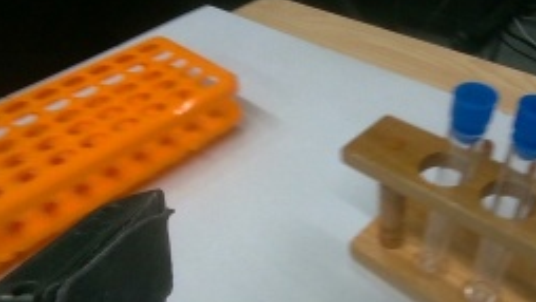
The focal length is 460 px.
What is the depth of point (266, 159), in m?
0.35
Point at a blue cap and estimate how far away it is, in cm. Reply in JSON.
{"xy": [473, 96], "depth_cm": 16.7}
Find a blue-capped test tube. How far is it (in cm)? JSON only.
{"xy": [509, 201], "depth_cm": 18.1}
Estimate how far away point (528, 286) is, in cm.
23.2
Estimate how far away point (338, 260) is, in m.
0.27
